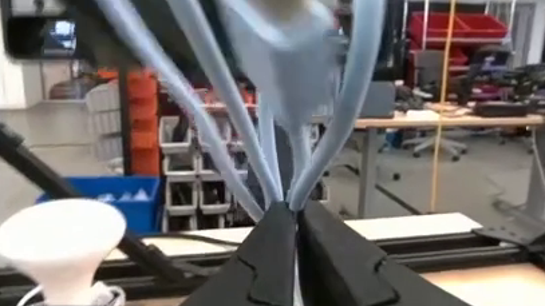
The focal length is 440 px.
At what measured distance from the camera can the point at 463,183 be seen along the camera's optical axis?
3635mm

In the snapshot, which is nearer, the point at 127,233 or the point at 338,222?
the point at 338,222

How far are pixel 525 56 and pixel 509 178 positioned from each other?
1.756 metres

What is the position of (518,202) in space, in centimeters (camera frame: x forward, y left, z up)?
(320.7, -178.9, -35.9)

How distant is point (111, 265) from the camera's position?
1.730 feet

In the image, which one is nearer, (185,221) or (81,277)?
(81,277)

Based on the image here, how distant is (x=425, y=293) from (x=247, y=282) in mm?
25

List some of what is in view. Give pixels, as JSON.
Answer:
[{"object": "white plug", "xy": [283, 51]}]

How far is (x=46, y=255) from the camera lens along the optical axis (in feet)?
0.949

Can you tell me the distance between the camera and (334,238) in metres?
0.083

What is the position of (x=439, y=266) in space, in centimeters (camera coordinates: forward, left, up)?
(60.3, -22.9, -15.6)

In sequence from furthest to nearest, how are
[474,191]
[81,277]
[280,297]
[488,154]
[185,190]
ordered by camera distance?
[488,154]
[474,191]
[185,190]
[81,277]
[280,297]

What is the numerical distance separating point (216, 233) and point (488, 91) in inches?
102.34

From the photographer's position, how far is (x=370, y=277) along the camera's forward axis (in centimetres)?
6.7

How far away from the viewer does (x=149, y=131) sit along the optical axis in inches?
95.02

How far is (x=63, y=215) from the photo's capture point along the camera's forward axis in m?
0.335

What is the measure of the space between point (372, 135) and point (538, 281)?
2.004 meters

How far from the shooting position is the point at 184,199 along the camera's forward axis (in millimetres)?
2138
